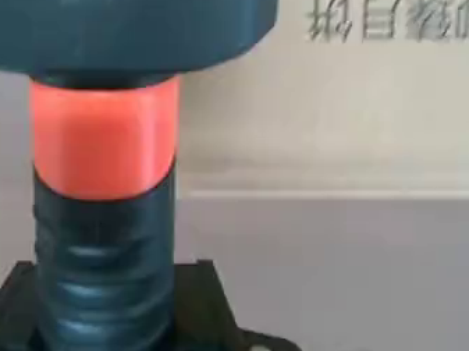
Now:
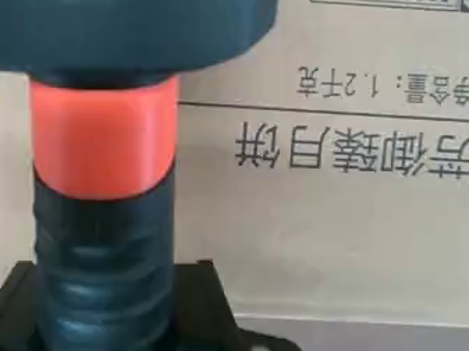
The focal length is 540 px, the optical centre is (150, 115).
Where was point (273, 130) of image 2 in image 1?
[344, 1]
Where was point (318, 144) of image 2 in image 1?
[391, 13]
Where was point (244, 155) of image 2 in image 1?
[316, 29]
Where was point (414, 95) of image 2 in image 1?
out of view
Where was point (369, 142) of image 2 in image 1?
[443, 9]
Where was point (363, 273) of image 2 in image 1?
[442, 145]
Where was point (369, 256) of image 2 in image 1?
[447, 128]
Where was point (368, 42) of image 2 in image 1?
out of view
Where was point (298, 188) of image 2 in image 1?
[372, 61]
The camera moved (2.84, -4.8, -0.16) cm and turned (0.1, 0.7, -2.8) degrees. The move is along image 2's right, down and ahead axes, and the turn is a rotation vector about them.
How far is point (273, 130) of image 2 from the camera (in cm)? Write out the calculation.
Match in image 1: (344, 1)
Lens distortion: small
With the camera's turn undone = (344, 1) rotated by (-0.1, -0.7, 2.8) degrees = (342, 12)
Disparity in y = 12 - 130 = -118 px
Pixels from centre = 12 - 115 = -103 px
Depth = (focal length * move down - pixels from centre * move ahead) / disparity = (540 * (-4.8) - (-103) * (-0.16)) / (-118) = (-2592 - 16.48) / (-118) = -2608.48 / (-118) = 22.1 cm
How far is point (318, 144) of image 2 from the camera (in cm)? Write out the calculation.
Match in image 1: (391, 13)
Lens distortion: small
With the camera's turn undone = (391, 13) rotated by (-0.1, -0.7, 2.8) degrees = (388, 26)
Disparity in y = 26 - 144 = -118 px
Pixels from centre = 26 - 115 = -89 px
Depth = (focal length * move down - pixels from centre * move ahead) / disparity = (540 * (-4.8) - (-89) * (-0.16)) / (-118) = (-2592 - 14.24) / (-118) = -2606.24 / (-118) = 22.1 cm
